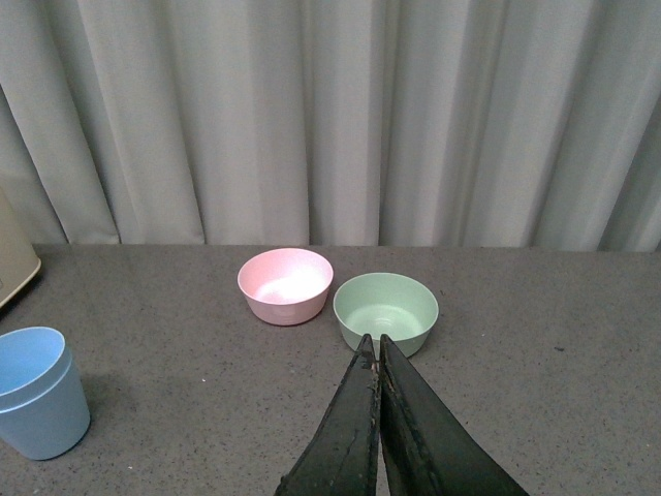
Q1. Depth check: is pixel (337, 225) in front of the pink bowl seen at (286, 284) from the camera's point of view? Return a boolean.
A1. false

